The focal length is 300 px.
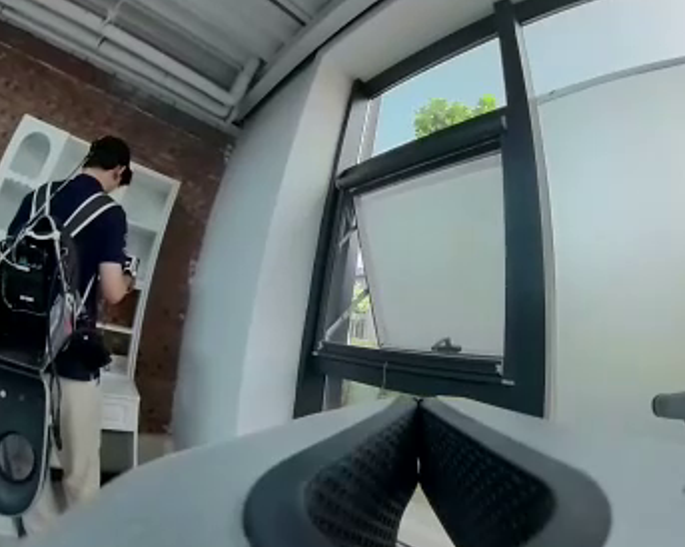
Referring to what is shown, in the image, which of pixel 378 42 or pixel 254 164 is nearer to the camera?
pixel 378 42

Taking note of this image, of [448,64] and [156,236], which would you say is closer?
[448,64]

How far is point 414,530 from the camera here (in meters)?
0.865

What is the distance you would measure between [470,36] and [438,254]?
1081 millimetres

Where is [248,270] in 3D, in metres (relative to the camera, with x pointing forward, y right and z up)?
(1.311, -0.402, 0.011)

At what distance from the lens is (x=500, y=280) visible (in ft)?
2.911

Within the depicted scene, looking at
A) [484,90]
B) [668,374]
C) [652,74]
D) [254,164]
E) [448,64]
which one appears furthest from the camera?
[254,164]

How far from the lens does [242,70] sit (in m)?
1.945

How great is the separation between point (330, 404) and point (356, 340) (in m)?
0.315

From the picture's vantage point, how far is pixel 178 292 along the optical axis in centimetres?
205.7

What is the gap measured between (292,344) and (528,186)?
1.071 meters

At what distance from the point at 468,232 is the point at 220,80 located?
2.324 meters

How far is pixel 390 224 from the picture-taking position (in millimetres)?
1332

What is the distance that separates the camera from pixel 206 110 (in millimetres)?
1989

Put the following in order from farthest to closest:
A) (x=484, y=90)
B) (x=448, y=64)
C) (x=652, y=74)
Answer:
(x=448, y=64) → (x=484, y=90) → (x=652, y=74)

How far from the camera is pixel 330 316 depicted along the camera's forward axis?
1336mm

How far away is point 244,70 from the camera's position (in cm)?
193.2

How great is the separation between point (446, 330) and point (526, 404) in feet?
1.555

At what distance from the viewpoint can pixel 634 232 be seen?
54.6 cm

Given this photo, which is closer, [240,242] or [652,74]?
[652,74]

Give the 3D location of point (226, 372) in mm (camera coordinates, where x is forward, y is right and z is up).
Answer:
(1258, -493, -412)

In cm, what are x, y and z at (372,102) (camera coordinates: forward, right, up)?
(165.6, 14.6, 102.9)

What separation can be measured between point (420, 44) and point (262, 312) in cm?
151.7
